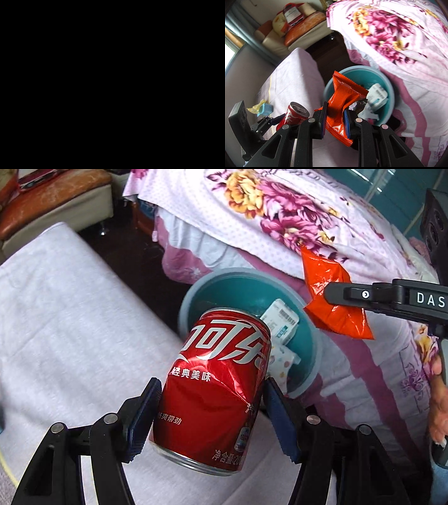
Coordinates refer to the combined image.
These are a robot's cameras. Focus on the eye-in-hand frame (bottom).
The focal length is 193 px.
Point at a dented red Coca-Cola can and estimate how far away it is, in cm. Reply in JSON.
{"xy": [216, 390], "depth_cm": 9.0}
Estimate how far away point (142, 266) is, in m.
0.896
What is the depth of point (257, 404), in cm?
9.8
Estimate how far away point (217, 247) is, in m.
0.450
